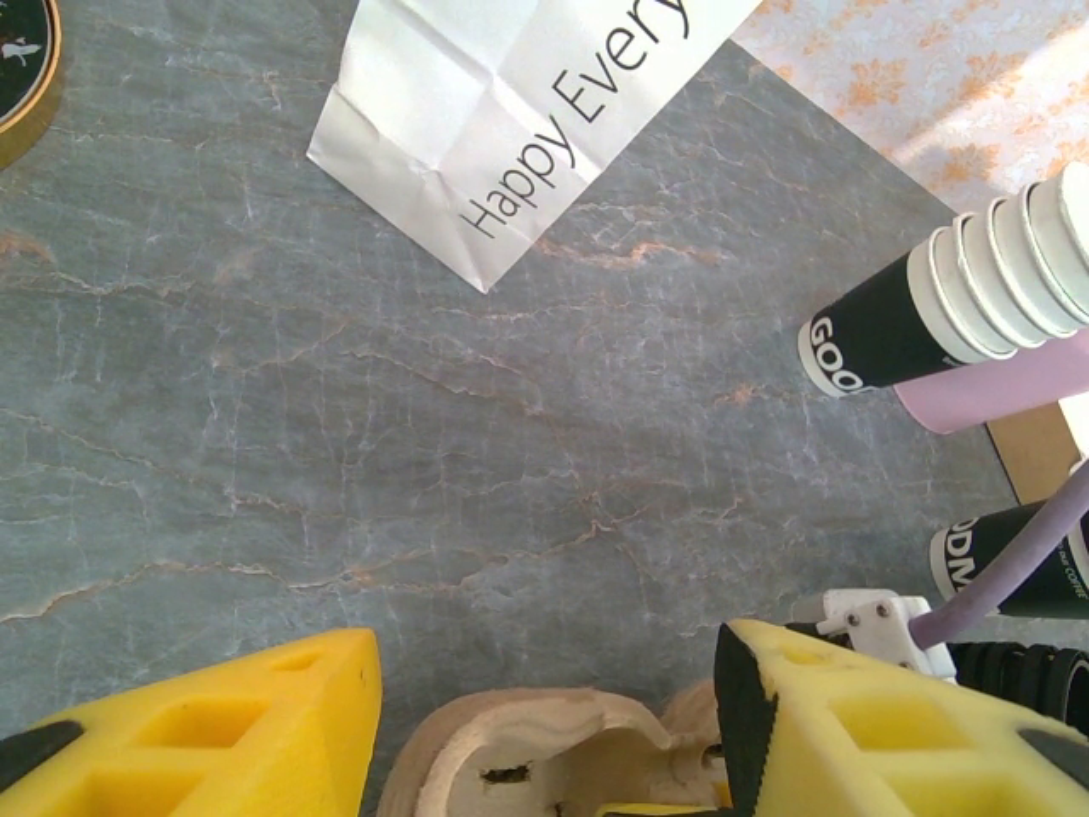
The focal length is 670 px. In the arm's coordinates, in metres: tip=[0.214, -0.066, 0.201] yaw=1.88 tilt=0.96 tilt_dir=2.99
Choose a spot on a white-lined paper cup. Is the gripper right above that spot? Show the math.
White-lined paper cup: at (1060, 199)
Going straight down, the gripper lands at: (274, 666)
Offset right in the picture: about 0.312 m
Offset up in the picture: about 0.216 m
Picture right, in the arm's axes = (cos(yaw), sin(yaw)) = (cos(1.88), sin(1.88)) = (-0.304, 0.953)
Picture up, in the arm's axes = (-sin(yaw), cos(yaw)) = (-0.953, -0.304)
Move = offset right * picture right + offset up * picture up = 0.312 * (-0.304, 0.953) + 0.216 * (-0.953, -0.304) = (-0.301, 0.232) m
New position = tip + move = (0.214, -0.066) + (-0.301, 0.232) = (-0.087, 0.166) m
Distance to move = sqrt((-0.301)^2 + 0.232^2) = 0.380 m
Lined up (within 0.02 m)? 0.380 >= 0.02, so no
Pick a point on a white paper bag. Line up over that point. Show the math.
White paper bag: at (473, 114)
Going straight down, the gripper lands at: (274, 666)
Offset right in the picture: about 0.033 m
Offset up in the picture: about 0.207 m
Picture right, in the arm's axes = (cos(yaw), sin(yaw)) = (cos(1.88), sin(1.88)) = (-0.304, 0.953)
Picture up, in the arm's axes = (-sin(yaw), cos(yaw)) = (-0.953, -0.304)
Move = offset right * picture right + offset up * picture up = 0.033 * (-0.304, 0.953) + 0.207 * (-0.953, -0.304) = (-0.207, -0.031) m
New position = tip + move = (0.214, -0.066) + (-0.207, -0.031) = (0.007, -0.097) m
Distance to move = sqrt((-0.207)^2 + (-0.031)^2) = 0.209 m
Lined up already (within 0.02 m)? 0.209 >= 0.02, so no
